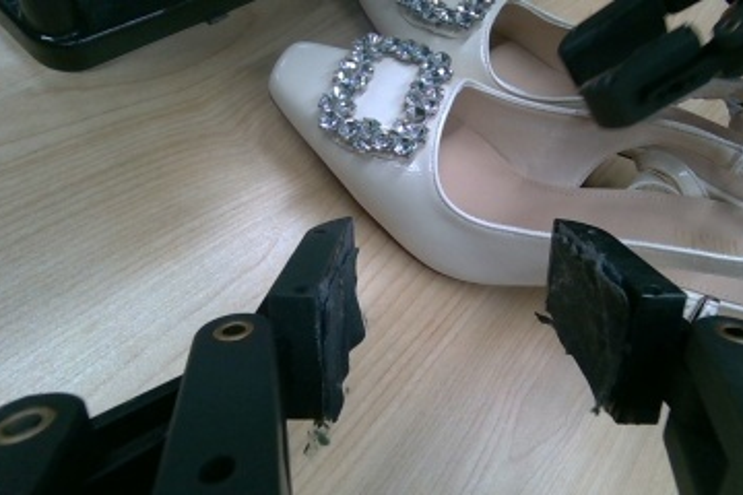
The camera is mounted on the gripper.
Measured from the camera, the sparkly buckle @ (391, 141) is 16.2 cm away.
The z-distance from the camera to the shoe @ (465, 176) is 21.2 cm.
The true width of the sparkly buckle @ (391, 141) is 3.9 cm.
